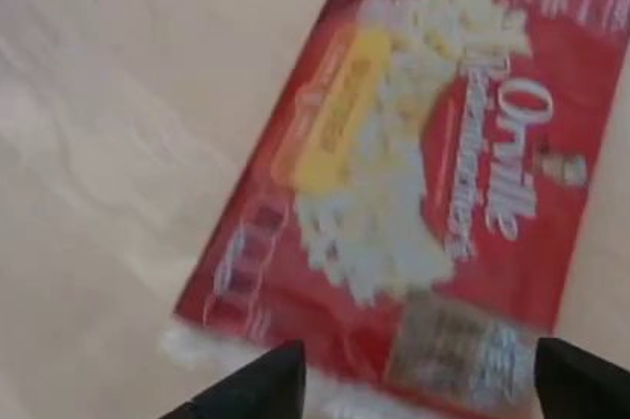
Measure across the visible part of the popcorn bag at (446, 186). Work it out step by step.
True span ≈ 9.8 cm
Endpoints: (260, 140), (579, 220)
Apparent span = √((579 − 260)² + (220 − 140)²) = 329 px
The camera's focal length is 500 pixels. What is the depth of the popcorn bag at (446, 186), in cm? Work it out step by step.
Depth = focal length × true span ÷ apparent span = 500 × 9.8 ÷ 329 = 14.9 cm
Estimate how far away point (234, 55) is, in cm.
17.6
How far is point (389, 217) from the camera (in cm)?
14.1
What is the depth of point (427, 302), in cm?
13.4
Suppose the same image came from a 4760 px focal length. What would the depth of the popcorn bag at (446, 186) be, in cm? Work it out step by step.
Depth = focal length × true span ÷ apparent span = 4760 × 9.8 ÷ 329 = 141.8 cm
